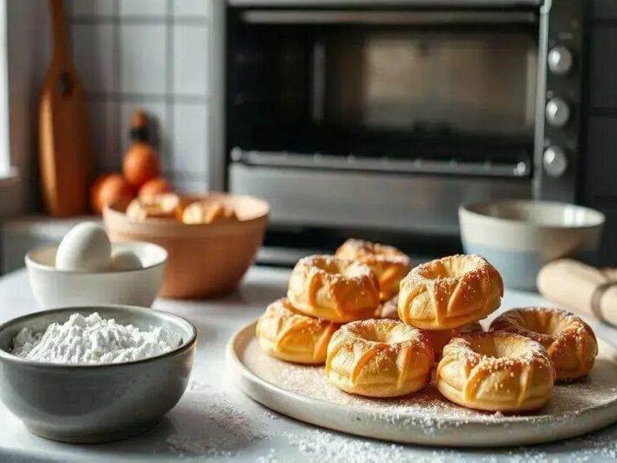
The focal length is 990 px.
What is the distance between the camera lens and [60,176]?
2.24 metres

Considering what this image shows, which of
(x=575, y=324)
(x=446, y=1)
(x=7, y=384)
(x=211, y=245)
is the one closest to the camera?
(x=7, y=384)

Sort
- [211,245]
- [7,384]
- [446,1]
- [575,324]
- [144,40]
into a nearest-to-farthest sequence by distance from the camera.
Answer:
[7,384] < [575,324] < [211,245] < [446,1] < [144,40]

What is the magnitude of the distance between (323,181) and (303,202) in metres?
0.06

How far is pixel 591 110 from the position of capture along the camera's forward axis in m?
2.06

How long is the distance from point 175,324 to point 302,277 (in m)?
0.16

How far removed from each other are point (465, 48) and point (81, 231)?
3.52 ft

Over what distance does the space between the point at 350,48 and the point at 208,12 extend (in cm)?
31

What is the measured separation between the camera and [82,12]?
2351 mm

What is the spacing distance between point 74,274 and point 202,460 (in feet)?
1.29

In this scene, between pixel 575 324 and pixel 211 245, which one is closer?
pixel 575 324

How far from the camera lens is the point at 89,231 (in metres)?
1.21

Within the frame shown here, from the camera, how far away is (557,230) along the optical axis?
1.44m

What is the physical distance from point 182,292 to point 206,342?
20 cm

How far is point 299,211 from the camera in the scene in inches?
79.7

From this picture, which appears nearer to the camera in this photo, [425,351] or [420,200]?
[425,351]

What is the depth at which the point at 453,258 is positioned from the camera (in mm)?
1068

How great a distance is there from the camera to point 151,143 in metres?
2.36

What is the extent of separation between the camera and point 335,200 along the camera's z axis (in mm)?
2000

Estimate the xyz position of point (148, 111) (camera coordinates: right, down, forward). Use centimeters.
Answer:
(-38, -29, 235)

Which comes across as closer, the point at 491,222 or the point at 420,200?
the point at 491,222

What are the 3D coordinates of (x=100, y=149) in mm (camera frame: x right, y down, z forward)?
(-508, -201, 2402)

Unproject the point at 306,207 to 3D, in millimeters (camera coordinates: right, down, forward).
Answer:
(-4, -48, 2020)
